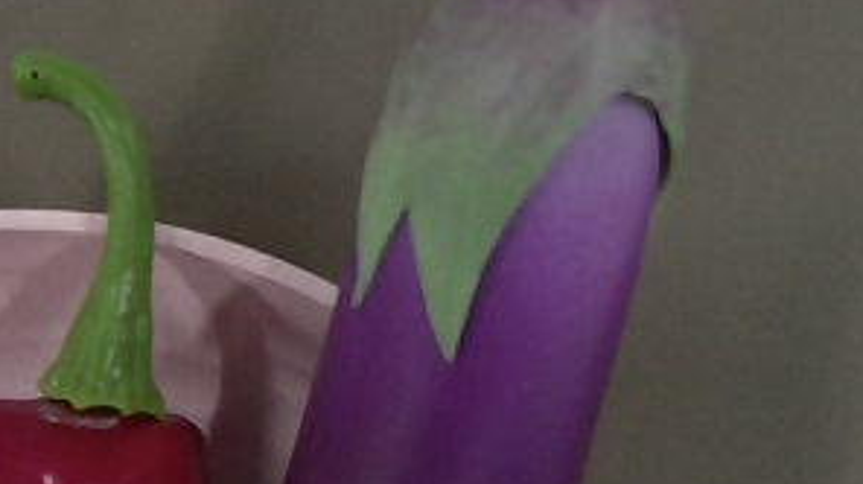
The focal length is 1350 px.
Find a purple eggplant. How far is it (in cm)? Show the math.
Position in the image: (532, 126)
Edges: (348, 280), (615, 356)
Apparent size = √((615 − 348)² + (356 − 280)²) = 278 px
Physical size ≈ 3.4 cm
Depth = focal length × physical size / apparent size = 1350 × 3.4 / 278 = 16.5 cm
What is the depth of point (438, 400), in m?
0.16
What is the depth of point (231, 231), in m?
0.23
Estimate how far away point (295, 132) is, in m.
0.23
